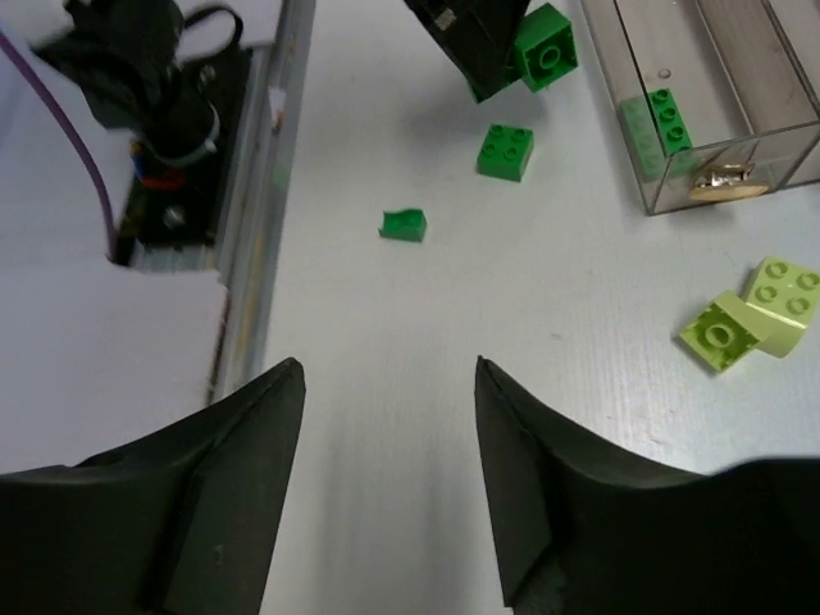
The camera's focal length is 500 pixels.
[request] From the camera's view, which of the two is not the leftmost: the small green lego at (505, 153) or the small green brick at (730, 329)?
[reply] The small green brick
[request] Is the list [the small green lego at (505, 153), the square green brick at (784, 288)] already sorted by image x from smallest to largest, with x growing rightward?
[reply] Yes
[request] If a waterline drawn on the image rose steadily from its bottom edge, which of the small green brick at (730, 329) or the small green lego at (505, 153) would it reach first?
[reply] The small green brick
